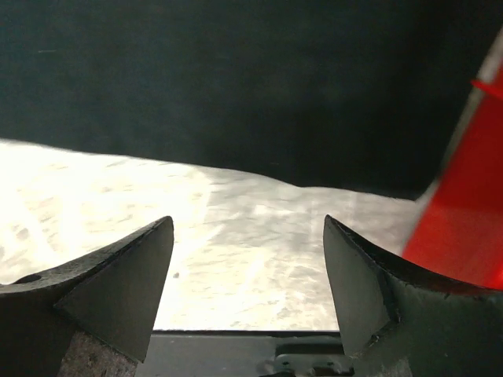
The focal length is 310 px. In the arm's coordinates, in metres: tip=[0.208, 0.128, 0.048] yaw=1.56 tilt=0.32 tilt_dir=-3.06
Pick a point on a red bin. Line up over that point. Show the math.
Red bin: pixel (464, 221)
Going straight down, the gripper lands at: (251, 184)
Gap right in the image ~ 0.106 m
Gap up in the image ~ 0.001 m
Image right, in the arm's axes = (cos(yaw), sin(yaw)) = (cos(1.56), sin(1.56)) = (0.011, 1.000)
Image up, in the arm's axes = (-sin(yaw), cos(yaw)) = (-1.000, 0.011)
Move = gap right * image right + gap up * image up = 0.106 * (0.011, 1.000) + 0.001 * (-1.000, 0.011) = (0.000, 0.106) m
Goal = tip + move = (0.208, 0.128) + (0.000, 0.106) = (0.208, 0.234) m
Length of the move = sqrt(0.000**2 + 0.106**2) = 0.106 m
Lined up before the move (within 0.02 m)? 0.106 >= 0.02, so no
